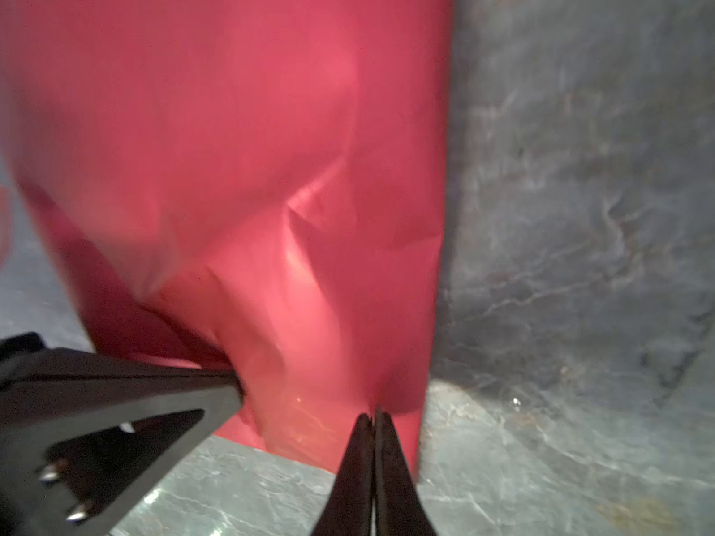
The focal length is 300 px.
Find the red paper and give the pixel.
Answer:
(225,161)

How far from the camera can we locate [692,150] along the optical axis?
66 mm

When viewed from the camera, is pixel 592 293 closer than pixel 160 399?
Yes

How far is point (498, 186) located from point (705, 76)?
0.046m

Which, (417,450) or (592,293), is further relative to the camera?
(417,450)

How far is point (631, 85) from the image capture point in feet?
0.219

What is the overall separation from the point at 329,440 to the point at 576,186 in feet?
0.416

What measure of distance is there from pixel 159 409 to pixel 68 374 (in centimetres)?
3.6

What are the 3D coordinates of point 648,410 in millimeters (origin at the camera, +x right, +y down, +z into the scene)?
(84, 39, 85)

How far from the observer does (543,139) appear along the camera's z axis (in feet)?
0.251

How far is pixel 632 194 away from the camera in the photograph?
7.2cm

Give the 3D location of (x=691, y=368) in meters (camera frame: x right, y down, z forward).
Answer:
(0.090, 0.025, 0.077)

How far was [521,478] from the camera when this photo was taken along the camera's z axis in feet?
0.351

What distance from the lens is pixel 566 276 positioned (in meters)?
0.083

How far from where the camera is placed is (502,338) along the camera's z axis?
0.095 meters

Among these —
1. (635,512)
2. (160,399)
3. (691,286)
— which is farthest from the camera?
(160,399)

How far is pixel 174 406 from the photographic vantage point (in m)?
0.130

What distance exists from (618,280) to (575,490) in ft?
0.230
